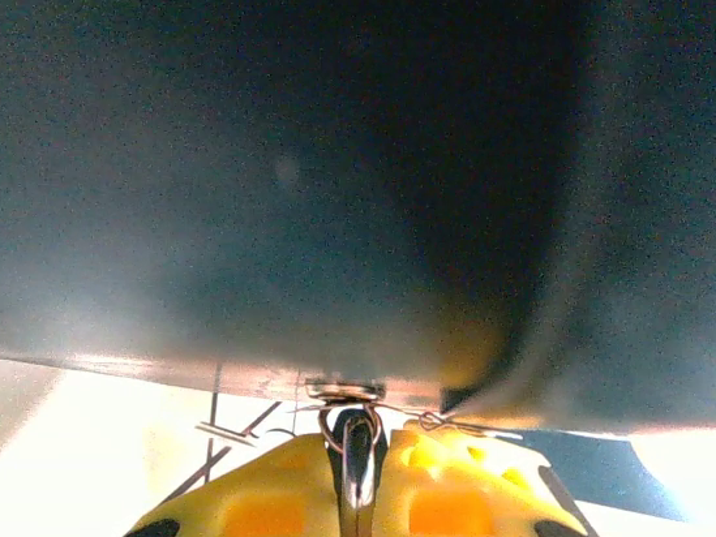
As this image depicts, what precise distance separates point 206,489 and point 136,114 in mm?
55

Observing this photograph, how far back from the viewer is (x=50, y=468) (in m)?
0.099

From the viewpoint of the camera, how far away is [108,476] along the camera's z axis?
118 mm

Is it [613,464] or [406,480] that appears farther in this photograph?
[613,464]

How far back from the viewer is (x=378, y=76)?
3.2 centimetres

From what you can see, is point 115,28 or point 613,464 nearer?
point 115,28

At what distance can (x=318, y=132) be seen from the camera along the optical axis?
0.035m

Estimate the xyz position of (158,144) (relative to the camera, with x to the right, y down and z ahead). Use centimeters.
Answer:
(-1.4, -0.9, 3.6)

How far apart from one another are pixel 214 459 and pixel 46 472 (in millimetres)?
83

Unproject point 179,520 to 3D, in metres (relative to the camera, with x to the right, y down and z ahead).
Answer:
(-0.022, 0.031, 0.063)

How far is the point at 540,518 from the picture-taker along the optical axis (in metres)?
0.064

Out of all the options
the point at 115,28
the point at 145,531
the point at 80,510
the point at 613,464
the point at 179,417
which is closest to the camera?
the point at 115,28

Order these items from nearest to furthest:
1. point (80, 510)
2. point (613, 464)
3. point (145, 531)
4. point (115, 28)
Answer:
1. point (115, 28)
2. point (145, 531)
3. point (80, 510)
4. point (613, 464)

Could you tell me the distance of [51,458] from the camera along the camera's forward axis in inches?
3.89

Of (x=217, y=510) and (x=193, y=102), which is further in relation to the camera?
(x=217, y=510)

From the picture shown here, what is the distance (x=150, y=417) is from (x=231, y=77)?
121 mm

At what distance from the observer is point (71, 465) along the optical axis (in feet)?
0.345

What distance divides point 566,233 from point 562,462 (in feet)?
2.460

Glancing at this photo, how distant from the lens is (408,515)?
7.0 centimetres

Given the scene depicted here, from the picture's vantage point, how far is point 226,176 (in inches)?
1.50

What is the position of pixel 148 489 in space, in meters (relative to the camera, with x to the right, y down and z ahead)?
(-0.056, 0.059, 0.136)

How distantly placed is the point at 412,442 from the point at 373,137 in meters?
0.065
